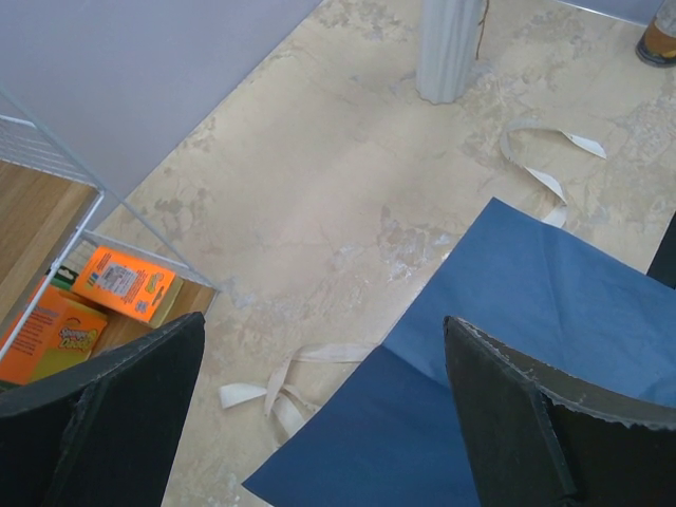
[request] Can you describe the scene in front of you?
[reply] A blue piece of fabric with pale straps lies on a mottled beige floor, partly behind the dark gripper fingers. On the left is a shelf with wooden boards and white wire sides holding packaged boxes. A white ridged column stands near the top, and part of a clear container with something brown is at the top right corner.
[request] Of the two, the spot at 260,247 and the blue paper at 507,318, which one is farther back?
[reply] I think the spot at 260,247.
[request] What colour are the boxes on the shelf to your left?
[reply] Mostly orange.
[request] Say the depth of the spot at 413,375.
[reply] 0.451 meters, roughly.
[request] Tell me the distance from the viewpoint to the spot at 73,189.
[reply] The camera is 0.348 meters from the spot at 73,189.
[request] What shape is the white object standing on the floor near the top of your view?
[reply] It looks like an upright column with ridged sides.
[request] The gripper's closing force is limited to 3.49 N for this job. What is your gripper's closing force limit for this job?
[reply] 3.49 N
